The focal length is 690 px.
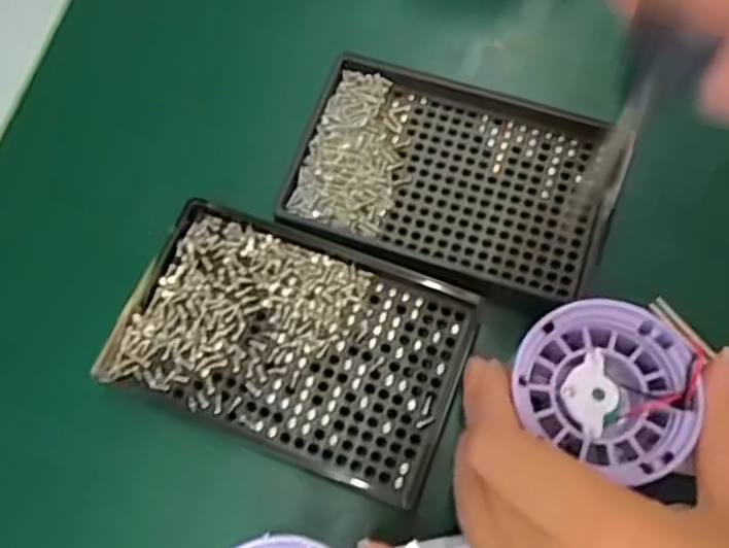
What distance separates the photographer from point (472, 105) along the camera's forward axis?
1.070ft

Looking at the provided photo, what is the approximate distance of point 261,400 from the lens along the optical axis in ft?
0.93

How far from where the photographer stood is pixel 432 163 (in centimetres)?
31.8

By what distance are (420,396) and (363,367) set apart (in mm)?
26

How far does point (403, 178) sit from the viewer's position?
31.5 centimetres

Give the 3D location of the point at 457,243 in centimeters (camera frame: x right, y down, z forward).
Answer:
(4.1, -1.3, 30.5)

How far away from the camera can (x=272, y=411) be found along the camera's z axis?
28.1 cm

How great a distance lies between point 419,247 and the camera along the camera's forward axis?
305 mm

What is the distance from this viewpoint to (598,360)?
0.820 ft

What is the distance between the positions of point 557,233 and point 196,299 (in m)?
0.16

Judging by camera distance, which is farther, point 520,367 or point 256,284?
point 256,284

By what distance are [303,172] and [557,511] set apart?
180 millimetres

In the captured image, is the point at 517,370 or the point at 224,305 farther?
the point at 224,305

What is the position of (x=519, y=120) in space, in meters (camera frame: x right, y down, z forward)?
(0.072, -0.072, 0.323)

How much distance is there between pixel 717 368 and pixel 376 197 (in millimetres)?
152

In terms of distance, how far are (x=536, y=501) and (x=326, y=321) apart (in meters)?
0.12

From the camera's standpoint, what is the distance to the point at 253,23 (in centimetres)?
52.6

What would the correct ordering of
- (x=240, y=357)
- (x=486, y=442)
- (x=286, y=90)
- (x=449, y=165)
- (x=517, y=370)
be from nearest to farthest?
(x=486, y=442) → (x=517, y=370) → (x=240, y=357) → (x=449, y=165) → (x=286, y=90)

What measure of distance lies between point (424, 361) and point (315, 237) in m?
0.07

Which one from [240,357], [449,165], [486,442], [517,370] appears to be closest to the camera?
[486,442]

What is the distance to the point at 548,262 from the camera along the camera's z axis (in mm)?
300

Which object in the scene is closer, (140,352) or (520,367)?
(520,367)

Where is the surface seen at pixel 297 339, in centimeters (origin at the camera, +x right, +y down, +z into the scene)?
(-2.8, 2.7, 28.9)
